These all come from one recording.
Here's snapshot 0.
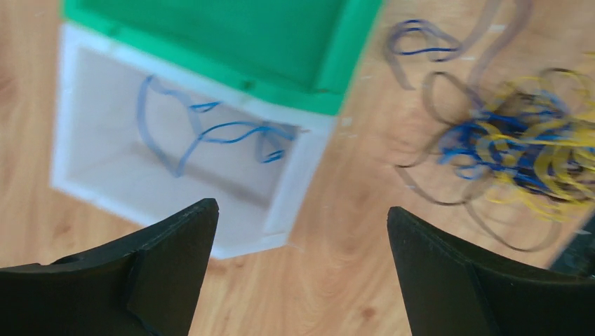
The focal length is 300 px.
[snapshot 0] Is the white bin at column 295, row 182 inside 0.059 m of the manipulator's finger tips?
Nope

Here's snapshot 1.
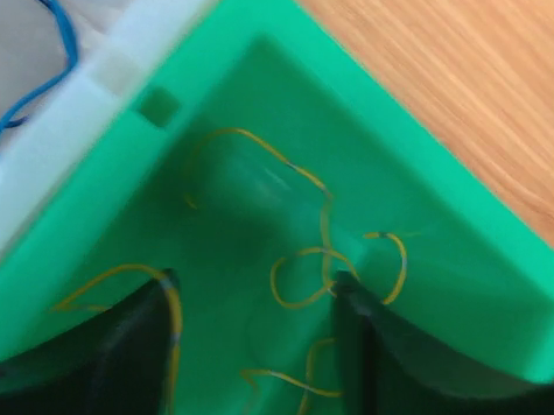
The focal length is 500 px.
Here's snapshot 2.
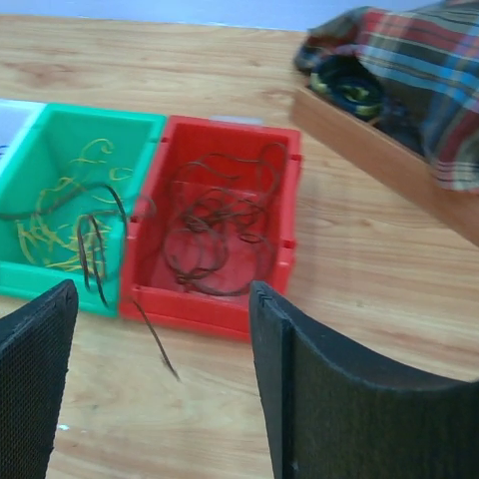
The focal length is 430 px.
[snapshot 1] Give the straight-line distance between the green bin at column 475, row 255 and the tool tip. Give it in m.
0.062

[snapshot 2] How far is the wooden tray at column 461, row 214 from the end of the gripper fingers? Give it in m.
0.346

